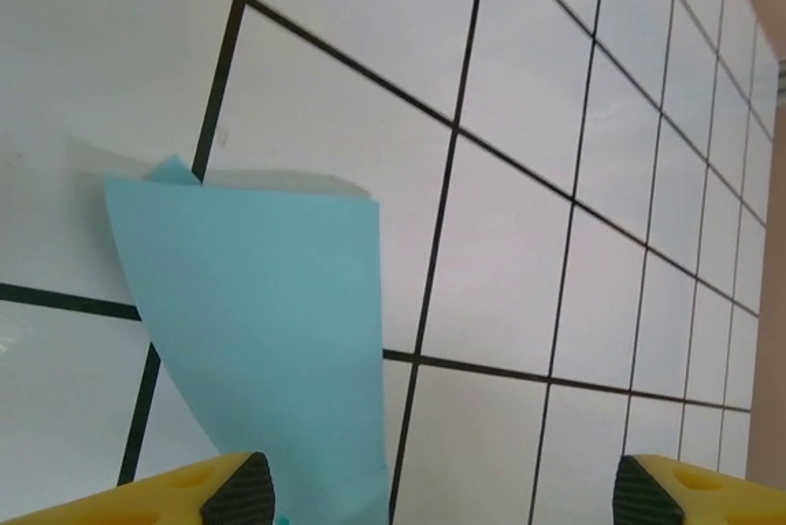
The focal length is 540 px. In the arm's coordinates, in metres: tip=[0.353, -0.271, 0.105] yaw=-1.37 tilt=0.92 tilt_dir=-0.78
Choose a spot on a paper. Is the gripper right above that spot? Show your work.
Paper: pixel (262, 347)
Going straight down, the gripper lands at: (203, 397)
Gap right in the picture ≈ 0.019 m
Gap up in the picture ≈ 0.013 m
Picture right, in the arm's axes = (cos(yaw), sin(yaw)) = (cos(-1.37), sin(-1.37)) = (0.199, -0.980)
Picture up, in the arm's axes = (-sin(yaw), cos(yaw)) = (0.980, 0.199)
Move = gap right × picture right + gap up × picture up = 0.019 × (0.199, -0.980) + 0.013 × (0.980, 0.199) = (0.017, -0.016) m
Target = tip + move = (0.353, -0.271) + (0.017, -0.016) = (0.370, -0.287) m
Distance to move = √(0.017² + (-0.016)²) = 0.023 m
Lined up (within 0.02 m)? 0.023 ≥ 0.02, so no
